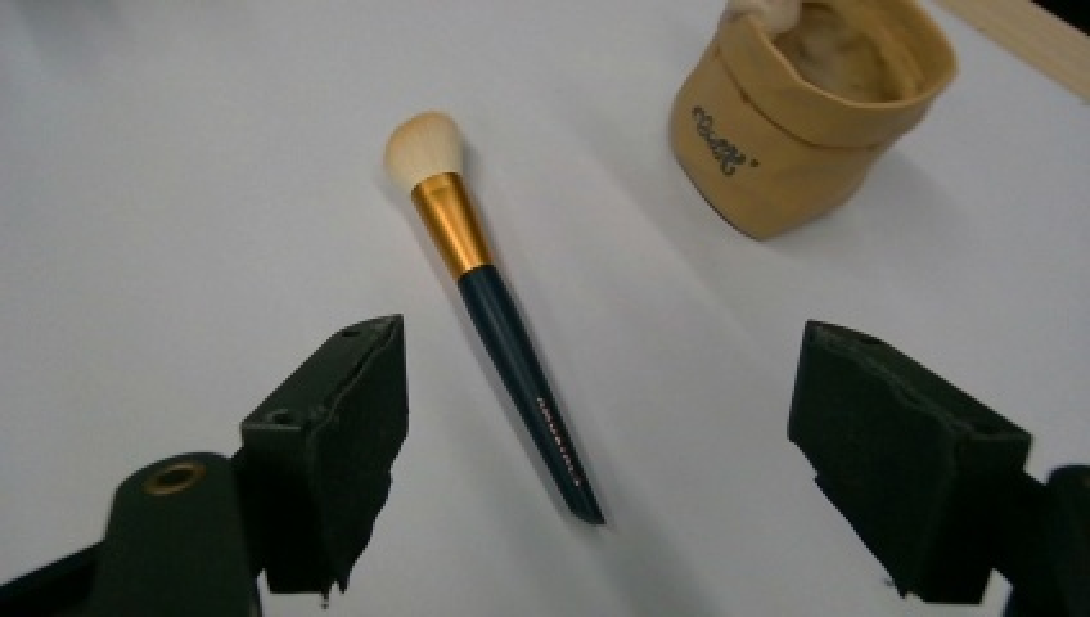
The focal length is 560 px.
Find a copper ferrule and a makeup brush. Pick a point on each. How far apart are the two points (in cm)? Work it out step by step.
Copper ferrule: at (440, 196), depth ≈ 22.0 cm
Makeup brush: at (425, 140), depth ≈ 22.6 cm
Offset in the image plane ≈ 2.5 cm
Depth offset = 22.6 - 22.0 = 0.6 cm
Distance = √(offset in the image plane² + depth offset²) = √(2.5² + 0.6²) = 2.6 cm
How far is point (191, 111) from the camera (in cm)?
26.0
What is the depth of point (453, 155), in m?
0.228
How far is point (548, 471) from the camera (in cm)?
19.2
